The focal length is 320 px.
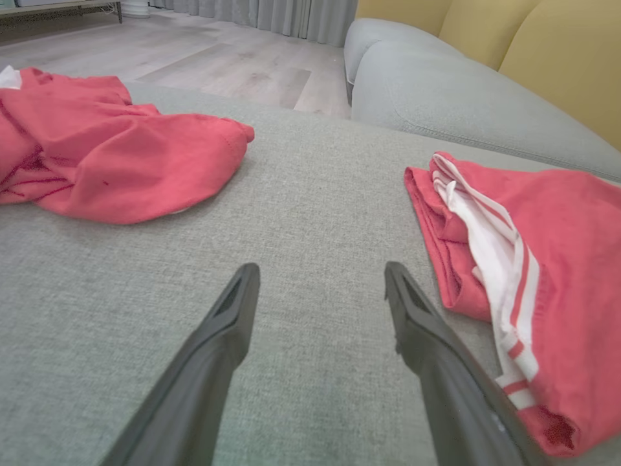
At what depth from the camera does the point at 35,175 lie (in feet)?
0.557

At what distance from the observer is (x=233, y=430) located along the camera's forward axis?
110 mm

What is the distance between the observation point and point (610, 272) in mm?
157

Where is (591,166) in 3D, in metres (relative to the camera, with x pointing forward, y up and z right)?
(0.559, 0.123, 0.519)

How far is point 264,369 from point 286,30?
3704mm

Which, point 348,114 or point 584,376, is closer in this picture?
point 584,376

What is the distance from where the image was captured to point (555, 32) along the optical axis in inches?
42.25

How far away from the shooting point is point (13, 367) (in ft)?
0.377

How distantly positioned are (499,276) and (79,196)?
0.698 feet

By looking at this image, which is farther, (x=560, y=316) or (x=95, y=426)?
(x=560, y=316)

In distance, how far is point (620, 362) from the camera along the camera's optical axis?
127 mm

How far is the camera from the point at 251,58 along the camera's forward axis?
7.074 feet

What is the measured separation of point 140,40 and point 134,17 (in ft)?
2.871

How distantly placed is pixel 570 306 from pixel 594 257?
0.147 feet

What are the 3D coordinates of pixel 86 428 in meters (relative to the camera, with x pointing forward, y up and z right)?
(0.105, -0.067, -0.077)

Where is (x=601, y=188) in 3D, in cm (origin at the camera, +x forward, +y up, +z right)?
(22.1, 3.3, 21.4)

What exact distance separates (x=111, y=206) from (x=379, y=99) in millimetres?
703

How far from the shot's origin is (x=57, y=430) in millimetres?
103

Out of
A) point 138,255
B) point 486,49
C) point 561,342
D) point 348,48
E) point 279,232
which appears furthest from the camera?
point 348,48

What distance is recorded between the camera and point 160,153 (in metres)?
0.193

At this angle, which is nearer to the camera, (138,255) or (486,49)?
(138,255)

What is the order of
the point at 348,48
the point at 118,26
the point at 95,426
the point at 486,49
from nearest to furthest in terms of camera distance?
the point at 95,426, the point at 486,49, the point at 348,48, the point at 118,26

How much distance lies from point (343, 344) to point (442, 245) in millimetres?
92
